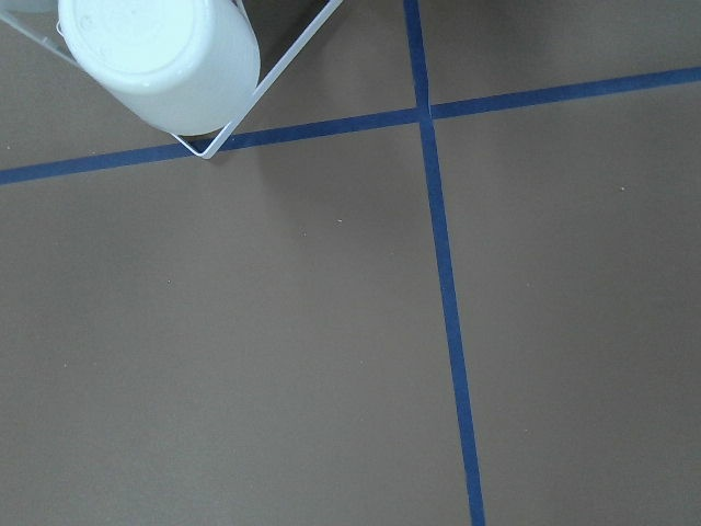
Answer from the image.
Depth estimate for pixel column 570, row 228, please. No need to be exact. ~360 millimetres
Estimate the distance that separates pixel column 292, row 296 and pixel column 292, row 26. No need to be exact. ~191 millimetres
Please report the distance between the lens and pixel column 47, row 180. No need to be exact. ~373 millimetres
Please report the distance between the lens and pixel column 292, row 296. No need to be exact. ~371 millimetres
